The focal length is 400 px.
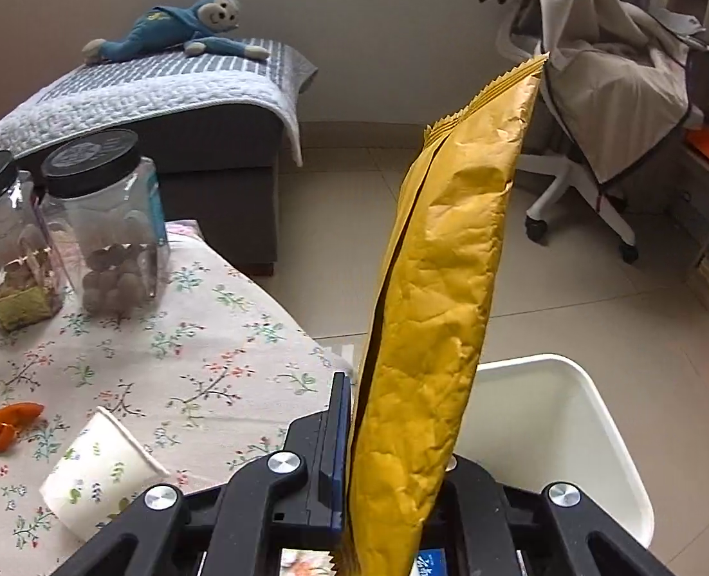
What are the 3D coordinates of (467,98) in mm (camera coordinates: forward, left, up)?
(1194, -378, 640)

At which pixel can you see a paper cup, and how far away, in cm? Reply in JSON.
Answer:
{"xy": [101, 474], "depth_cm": 18.5}

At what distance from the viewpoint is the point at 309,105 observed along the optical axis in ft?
3.68

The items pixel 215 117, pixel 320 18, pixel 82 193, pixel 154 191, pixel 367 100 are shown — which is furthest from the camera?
pixel 367 100

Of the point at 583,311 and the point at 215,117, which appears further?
the point at 583,311

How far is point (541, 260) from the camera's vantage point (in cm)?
90.5

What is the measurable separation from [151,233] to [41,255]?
0.422ft

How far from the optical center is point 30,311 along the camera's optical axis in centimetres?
30.5

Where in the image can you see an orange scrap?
(11, 423)

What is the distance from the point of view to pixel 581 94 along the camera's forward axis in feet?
2.08

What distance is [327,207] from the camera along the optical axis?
969mm

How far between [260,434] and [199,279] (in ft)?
0.60

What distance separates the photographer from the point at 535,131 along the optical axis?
1193mm

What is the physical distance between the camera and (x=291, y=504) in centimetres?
7.3

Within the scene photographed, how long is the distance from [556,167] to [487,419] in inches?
37.71

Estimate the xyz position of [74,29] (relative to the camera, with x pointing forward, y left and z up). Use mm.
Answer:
(733, 802, 737)

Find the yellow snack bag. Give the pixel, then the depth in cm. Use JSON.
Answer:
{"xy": [432, 326], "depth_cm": 6.7}

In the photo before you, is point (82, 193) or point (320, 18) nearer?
point (82, 193)

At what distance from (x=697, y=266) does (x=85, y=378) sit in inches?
56.26

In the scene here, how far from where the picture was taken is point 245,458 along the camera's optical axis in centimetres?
26.1
